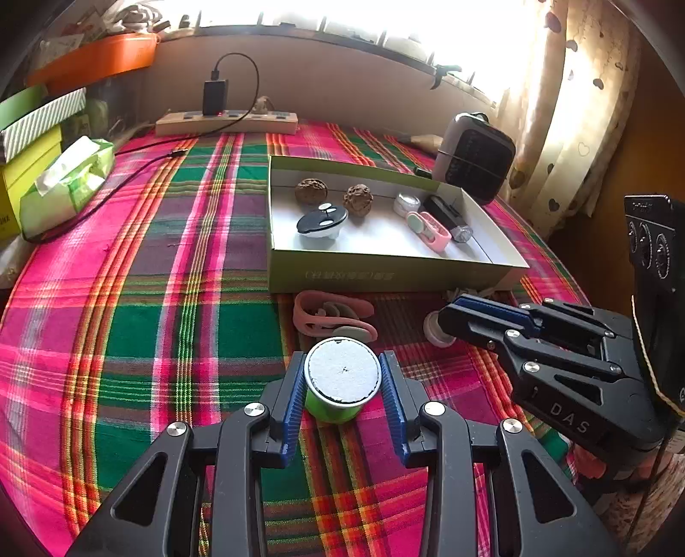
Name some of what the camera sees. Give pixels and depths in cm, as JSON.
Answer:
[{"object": "white lid", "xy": [342, 370], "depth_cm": 10.8}, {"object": "green box", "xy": [385, 274], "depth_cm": 17.0}, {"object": "pink hair clip", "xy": [329, 315], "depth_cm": 15.2}, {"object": "black-and-white disc", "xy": [321, 220], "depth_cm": 19.2}, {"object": "small jar", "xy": [407, 201], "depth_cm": 25.9}]

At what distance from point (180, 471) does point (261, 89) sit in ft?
2.045

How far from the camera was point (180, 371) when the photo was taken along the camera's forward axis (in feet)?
0.382

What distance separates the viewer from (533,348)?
0.096 metres

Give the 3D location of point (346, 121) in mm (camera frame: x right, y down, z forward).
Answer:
(11, -396, 524)

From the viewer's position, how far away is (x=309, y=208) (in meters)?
0.235

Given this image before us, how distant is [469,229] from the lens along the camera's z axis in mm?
258

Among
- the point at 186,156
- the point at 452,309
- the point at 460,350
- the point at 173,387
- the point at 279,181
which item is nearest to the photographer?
the point at 173,387

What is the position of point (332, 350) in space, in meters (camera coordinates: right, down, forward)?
(-0.005, 0.026, 0.114)

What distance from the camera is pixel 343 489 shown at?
0.328 feet

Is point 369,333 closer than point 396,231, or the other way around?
point 369,333

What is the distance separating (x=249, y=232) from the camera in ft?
0.645

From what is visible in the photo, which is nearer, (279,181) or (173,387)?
(173,387)

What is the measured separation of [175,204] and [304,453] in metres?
0.229

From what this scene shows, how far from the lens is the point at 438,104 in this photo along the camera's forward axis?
0.523 m

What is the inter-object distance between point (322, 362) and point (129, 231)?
0.198 meters

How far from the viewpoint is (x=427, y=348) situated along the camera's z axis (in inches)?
6.59

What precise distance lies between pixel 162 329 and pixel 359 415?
0.122 m
